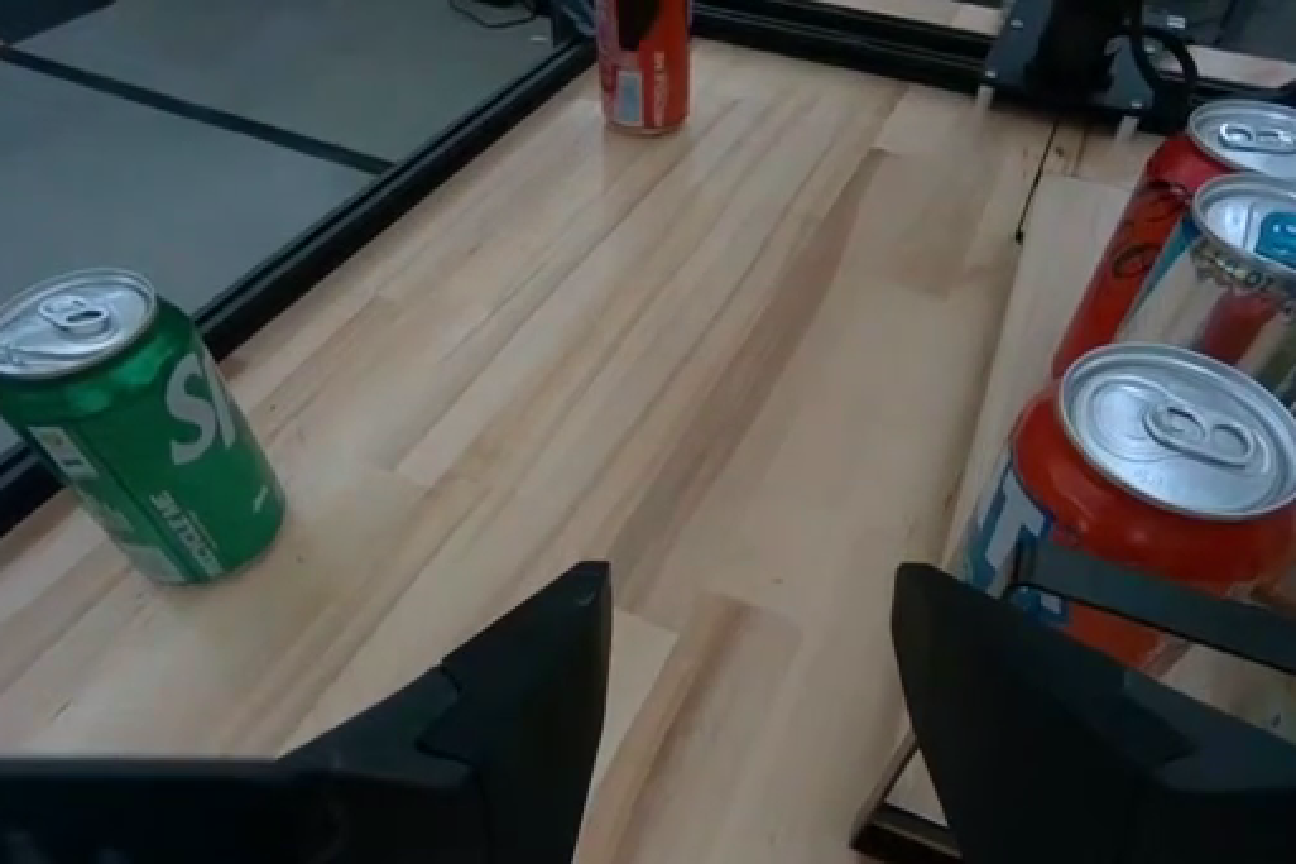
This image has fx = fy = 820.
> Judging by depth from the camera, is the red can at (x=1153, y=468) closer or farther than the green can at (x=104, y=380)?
closer
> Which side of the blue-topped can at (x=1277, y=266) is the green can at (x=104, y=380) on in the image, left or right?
left
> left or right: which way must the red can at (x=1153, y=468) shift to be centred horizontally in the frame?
left
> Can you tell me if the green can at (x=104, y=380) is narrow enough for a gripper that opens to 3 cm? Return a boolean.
false
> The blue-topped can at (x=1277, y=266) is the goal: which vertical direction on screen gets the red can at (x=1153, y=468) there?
up
